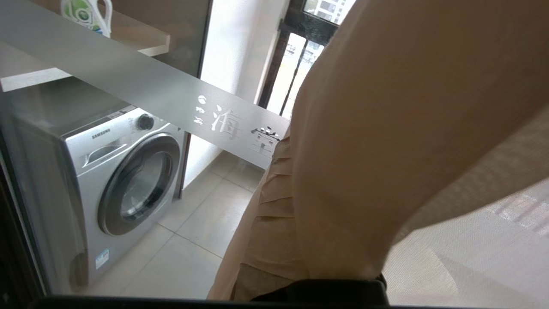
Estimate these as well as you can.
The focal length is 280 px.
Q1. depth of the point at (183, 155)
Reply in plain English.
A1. The point at (183, 155) is at a depth of 1.51 metres.

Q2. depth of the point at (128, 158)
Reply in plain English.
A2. The point at (128, 158) is at a depth of 1.00 metres.

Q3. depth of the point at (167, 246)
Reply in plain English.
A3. The point at (167, 246) is at a depth of 1.49 metres.

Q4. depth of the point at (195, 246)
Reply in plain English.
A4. The point at (195, 246) is at a depth of 1.53 metres.

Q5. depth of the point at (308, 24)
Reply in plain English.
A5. The point at (308, 24) is at a depth of 1.66 metres.

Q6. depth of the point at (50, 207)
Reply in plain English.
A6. The point at (50, 207) is at a depth of 0.81 metres.

